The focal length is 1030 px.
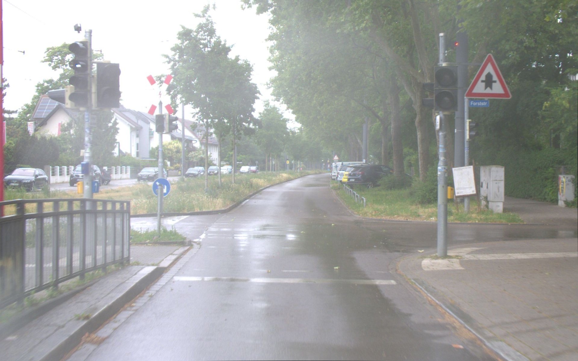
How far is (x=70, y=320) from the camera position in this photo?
9.03 meters

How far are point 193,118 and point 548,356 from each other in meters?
24.3

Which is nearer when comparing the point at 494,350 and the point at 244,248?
the point at 494,350

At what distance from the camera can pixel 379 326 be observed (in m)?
10.2

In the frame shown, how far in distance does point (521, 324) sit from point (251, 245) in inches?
873

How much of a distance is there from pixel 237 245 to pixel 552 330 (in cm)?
2264

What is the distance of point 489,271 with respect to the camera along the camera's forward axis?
47.9ft

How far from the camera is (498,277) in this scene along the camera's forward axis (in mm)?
13756

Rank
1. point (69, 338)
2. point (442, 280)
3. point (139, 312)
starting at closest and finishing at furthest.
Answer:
point (69, 338), point (139, 312), point (442, 280)

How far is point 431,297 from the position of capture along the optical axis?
12211 mm

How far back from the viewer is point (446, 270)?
1496 cm

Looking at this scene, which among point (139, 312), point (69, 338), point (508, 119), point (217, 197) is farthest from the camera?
point (508, 119)

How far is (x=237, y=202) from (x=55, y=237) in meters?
26.4

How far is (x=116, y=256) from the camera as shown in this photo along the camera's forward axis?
44.5 feet

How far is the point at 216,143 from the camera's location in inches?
1505

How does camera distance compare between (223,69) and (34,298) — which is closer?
(34,298)

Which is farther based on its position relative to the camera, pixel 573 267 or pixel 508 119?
pixel 508 119

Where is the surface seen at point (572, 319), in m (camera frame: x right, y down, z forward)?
(2.79, 1.39, 10.10)

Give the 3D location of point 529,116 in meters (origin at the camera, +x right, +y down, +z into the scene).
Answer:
(9.79, -2.44, 41.71)

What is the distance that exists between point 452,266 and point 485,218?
14718mm

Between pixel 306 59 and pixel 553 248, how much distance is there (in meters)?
39.7

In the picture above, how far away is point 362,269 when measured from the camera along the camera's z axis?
49.8 ft

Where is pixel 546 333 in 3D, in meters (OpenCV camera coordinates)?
(2.36, 1.42, 9.38)
